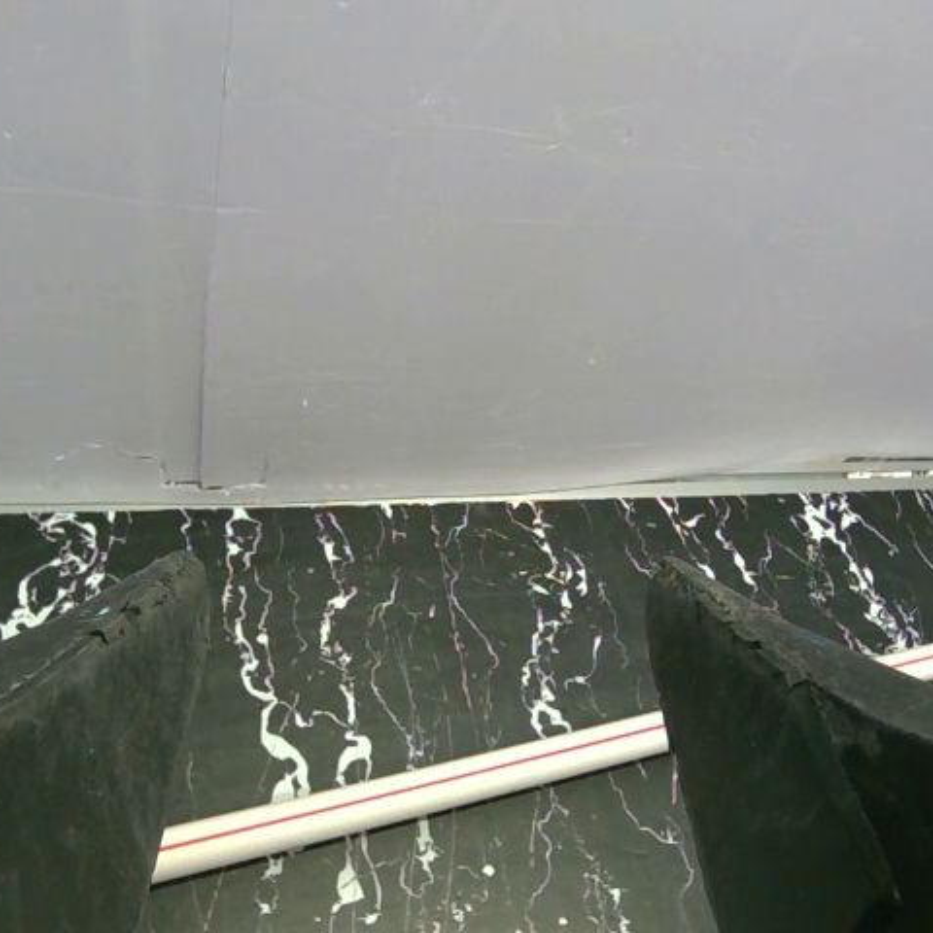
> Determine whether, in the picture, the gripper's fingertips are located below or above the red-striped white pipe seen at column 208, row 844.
above
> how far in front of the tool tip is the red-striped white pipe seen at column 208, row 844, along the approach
1.8 inches
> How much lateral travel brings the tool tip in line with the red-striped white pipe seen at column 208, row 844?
4.5 inches to the left
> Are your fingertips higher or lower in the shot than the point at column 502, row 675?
higher
